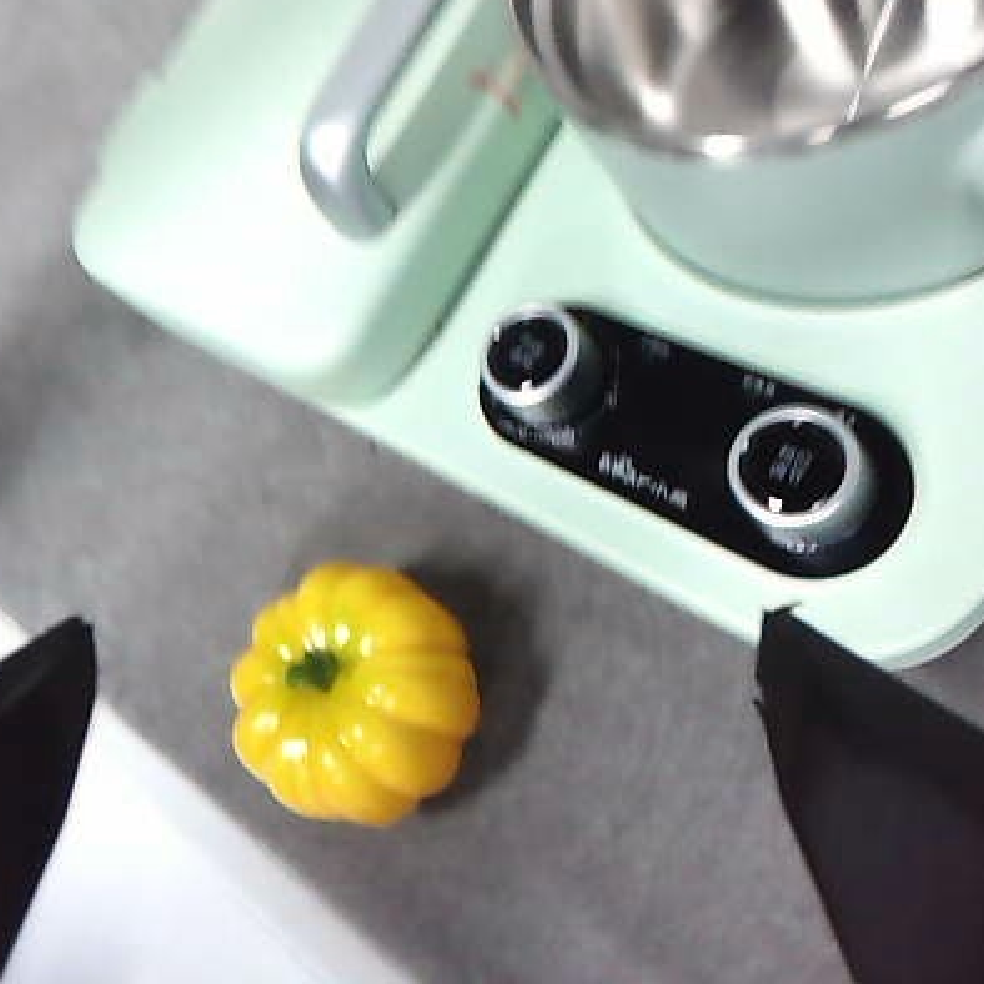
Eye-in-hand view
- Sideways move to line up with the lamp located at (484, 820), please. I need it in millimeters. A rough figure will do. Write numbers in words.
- Not in frame
